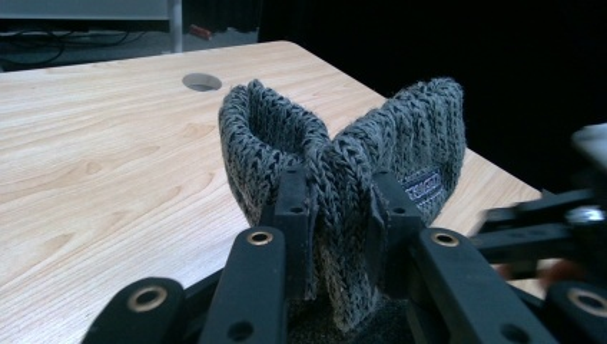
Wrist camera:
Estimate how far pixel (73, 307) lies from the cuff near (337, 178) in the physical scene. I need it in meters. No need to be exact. As the crow flies, the cuff near (337, 178) to pixel (73, 307) is 0.22 m.
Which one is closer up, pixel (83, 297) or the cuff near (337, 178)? Between pixel (83, 297) and the cuff near (337, 178), the one that comes first in depth is the cuff near (337, 178).
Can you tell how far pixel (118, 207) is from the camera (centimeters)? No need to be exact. The depth of pixel (118, 207) is 29 cm.
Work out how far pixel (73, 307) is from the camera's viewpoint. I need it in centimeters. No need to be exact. The estimated depth of pixel (73, 307) from the camera is 21 cm.
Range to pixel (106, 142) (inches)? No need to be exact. From the viewpoint of this photo, pixel (106, 142) is 14 in away.
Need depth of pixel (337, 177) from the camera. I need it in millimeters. From the lens, pixel (337, 177) is about 94 mm away.
